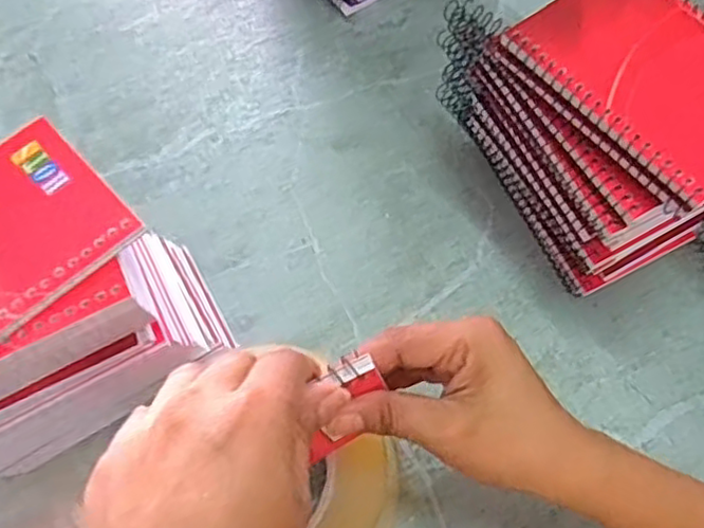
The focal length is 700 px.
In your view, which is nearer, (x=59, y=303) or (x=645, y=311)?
(x=59, y=303)

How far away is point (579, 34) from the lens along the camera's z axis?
0.335 m

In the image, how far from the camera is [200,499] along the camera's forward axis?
21.3 centimetres

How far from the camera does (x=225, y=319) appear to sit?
0.451 m

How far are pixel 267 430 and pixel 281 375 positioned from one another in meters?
0.026

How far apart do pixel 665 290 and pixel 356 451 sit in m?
0.209

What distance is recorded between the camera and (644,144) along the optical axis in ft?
0.980

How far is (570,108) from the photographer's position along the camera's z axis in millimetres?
326

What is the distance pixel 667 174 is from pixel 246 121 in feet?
1.030

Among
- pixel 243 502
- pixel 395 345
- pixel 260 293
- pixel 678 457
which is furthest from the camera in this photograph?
pixel 260 293

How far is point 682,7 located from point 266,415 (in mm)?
280

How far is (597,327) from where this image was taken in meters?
0.401

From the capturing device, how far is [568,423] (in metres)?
0.294

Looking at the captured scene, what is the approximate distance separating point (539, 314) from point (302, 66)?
0.853 ft

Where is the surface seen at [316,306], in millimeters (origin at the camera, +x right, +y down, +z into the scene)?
(-19, 26, 444)

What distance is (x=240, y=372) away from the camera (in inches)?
10.14

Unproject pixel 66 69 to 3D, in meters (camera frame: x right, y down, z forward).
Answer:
(-0.206, -0.145, 0.569)

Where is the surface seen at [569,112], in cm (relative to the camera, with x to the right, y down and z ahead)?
(10.7, -7.4, 32.8)

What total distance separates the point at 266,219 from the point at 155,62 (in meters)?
0.170

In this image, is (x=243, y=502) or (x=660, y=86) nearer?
(x=243, y=502)

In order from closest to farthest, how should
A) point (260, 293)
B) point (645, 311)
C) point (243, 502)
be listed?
point (243, 502) < point (645, 311) < point (260, 293)

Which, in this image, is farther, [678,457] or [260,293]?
[260,293]

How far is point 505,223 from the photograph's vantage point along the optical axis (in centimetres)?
43.7
